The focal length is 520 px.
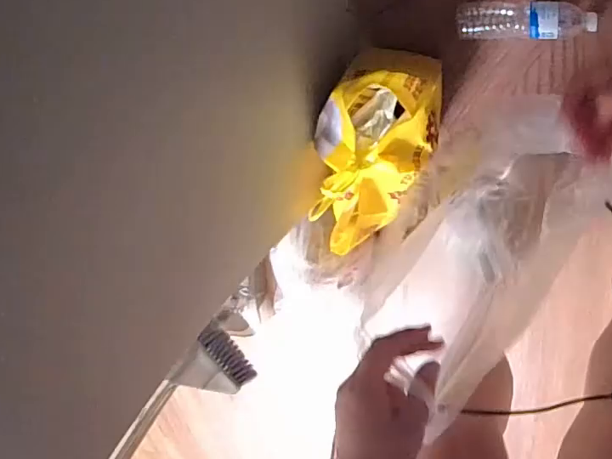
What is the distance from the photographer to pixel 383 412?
0.407 m

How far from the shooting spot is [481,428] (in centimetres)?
55.6

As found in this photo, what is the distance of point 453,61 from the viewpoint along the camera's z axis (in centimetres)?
83.5

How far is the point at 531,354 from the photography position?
39.94 inches

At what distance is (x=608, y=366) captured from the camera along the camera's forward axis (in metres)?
0.579
